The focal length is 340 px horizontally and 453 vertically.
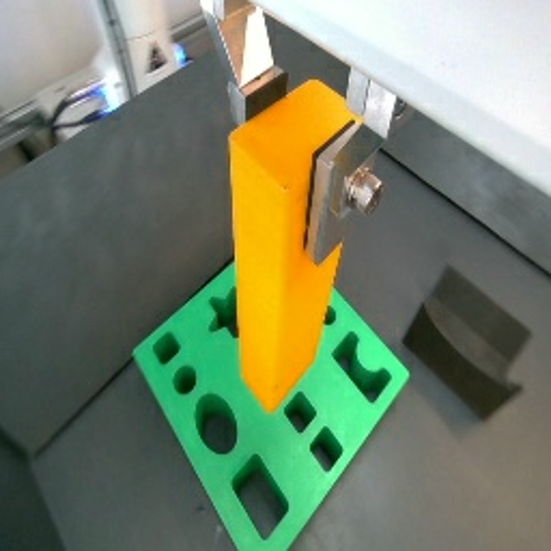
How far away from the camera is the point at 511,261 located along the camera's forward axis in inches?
20.68

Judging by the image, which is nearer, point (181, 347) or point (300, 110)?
point (300, 110)

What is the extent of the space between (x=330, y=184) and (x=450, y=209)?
0.55 metres

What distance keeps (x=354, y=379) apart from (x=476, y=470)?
0.16 metres

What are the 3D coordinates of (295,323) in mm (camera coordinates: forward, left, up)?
(184, -15, -19)

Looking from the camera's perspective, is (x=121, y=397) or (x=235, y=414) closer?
(x=235, y=414)

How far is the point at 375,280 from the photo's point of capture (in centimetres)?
50.6

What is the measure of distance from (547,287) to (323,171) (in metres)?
0.56

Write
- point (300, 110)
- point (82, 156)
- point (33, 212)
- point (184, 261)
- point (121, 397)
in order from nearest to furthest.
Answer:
point (300, 110), point (33, 212), point (82, 156), point (121, 397), point (184, 261)

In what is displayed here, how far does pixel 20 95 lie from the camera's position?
2.272 feet

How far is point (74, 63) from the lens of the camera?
73.1 cm

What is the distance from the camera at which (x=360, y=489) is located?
37.8cm

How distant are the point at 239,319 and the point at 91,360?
0.30m

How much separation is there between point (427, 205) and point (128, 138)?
477 millimetres

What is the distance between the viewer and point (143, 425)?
40.8cm

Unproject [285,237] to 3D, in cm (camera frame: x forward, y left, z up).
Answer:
(13.1, -0.6, 1.2)

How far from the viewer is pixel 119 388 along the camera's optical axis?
42.8 cm

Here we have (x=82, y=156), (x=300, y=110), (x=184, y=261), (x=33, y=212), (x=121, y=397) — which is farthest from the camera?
(x=184, y=261)

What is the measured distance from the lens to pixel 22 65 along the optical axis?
672 millimetres

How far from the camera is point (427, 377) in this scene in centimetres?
43.8

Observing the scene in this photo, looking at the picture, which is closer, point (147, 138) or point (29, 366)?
point (29, 366)

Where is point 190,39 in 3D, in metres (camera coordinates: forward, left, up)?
(0.824, 0.193, 0.440)

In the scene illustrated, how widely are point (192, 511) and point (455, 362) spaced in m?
0.33
